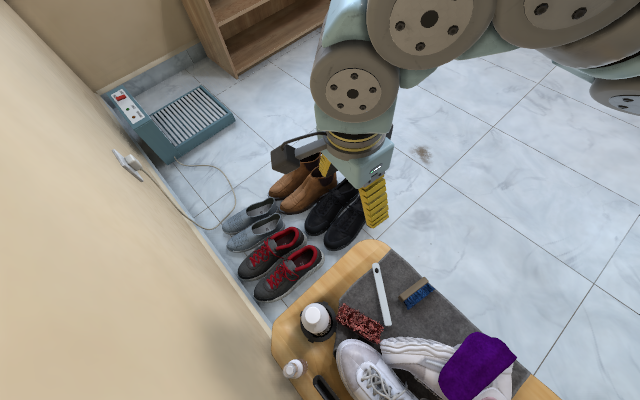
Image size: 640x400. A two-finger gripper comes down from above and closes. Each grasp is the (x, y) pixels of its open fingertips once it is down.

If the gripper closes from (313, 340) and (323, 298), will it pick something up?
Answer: Yes

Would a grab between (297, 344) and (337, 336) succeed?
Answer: No

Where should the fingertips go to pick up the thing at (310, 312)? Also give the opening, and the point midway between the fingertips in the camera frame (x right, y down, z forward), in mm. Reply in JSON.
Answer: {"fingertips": [[294, 320], [333, 313]], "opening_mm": 85, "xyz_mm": [-13, 251, 584]}

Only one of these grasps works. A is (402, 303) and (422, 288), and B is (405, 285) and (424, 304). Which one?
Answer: B

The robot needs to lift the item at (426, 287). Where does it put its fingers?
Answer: [[406, 284], [423, 304]]

